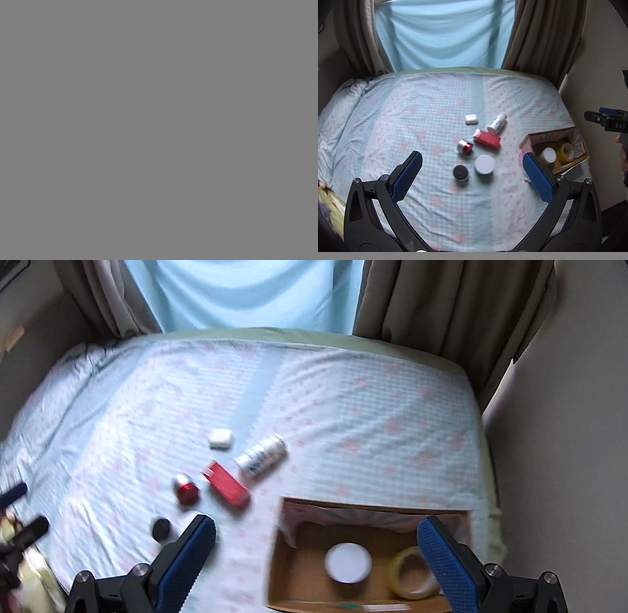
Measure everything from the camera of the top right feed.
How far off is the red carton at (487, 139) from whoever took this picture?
The camera is 46 cm from the red carton at (487, 139).

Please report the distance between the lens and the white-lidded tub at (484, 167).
It's roughly 38 cm from the lens.

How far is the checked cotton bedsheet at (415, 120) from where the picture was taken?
Approximately 53 cm.

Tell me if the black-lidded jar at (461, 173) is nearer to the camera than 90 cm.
Yes

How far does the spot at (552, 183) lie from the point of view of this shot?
Roughly 6 cm from the viewpoint.

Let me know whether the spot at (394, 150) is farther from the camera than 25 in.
No

